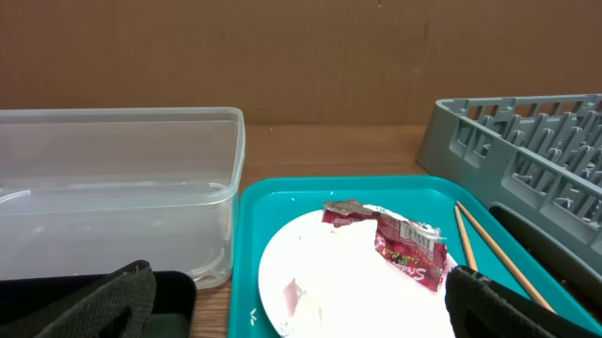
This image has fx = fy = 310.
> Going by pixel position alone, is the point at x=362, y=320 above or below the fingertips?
below
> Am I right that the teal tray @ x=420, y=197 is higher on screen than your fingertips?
yes
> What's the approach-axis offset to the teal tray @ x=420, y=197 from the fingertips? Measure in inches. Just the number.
11.2
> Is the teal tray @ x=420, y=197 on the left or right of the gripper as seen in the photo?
right
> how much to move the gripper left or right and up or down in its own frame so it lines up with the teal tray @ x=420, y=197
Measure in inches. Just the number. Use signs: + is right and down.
(6.3, 5.7)
